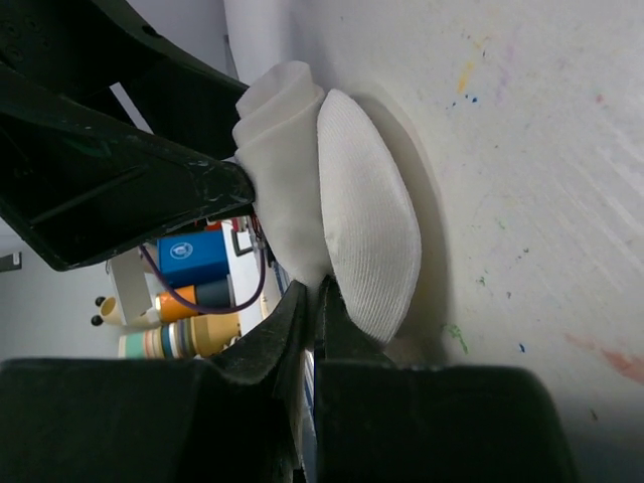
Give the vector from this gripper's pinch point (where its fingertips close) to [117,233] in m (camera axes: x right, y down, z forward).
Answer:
(-0.077, -0.021, 0.003)

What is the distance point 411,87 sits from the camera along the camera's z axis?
8.0 centimetres

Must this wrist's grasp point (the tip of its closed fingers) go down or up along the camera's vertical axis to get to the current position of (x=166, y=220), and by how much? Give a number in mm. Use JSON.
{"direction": "up", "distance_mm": 25}

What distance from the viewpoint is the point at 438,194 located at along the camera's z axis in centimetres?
7.8

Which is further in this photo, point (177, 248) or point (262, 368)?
point (177, 248)

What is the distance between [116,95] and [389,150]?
164 millimetres

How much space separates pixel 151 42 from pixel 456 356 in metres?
0.176

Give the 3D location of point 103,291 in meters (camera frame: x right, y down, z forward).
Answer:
(-1.643, 0.375, 2.841)

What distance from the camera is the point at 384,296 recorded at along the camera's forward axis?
92 mm

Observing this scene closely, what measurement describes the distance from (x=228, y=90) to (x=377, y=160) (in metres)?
0.108

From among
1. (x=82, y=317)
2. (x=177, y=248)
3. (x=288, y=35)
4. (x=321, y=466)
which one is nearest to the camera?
(x=321, y=466)

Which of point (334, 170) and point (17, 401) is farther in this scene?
point (334, 170)

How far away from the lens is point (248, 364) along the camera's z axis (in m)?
0.072

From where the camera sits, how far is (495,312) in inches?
2.64

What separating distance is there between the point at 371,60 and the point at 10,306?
3593mm

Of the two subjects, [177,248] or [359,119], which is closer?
[359,119]

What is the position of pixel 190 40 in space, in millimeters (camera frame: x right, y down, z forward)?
(-221, -315, 622)

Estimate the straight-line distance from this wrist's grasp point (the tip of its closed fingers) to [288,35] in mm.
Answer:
118

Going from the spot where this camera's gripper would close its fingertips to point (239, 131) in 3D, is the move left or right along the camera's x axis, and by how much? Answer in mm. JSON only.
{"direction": "left", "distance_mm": 24}

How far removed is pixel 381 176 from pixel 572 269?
0.049 m

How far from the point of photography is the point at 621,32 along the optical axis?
0.125 feet

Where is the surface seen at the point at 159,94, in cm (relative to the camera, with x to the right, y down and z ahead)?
(-7.8, -6.7, 18.0)

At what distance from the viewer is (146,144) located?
0.422 feet

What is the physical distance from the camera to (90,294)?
111.43 inches

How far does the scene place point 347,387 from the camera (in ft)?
0.106

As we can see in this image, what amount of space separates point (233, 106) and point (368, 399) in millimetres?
167

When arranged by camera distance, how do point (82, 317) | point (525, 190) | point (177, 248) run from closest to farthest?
point (525, 190)
point (177, 248)
point (82, 317)
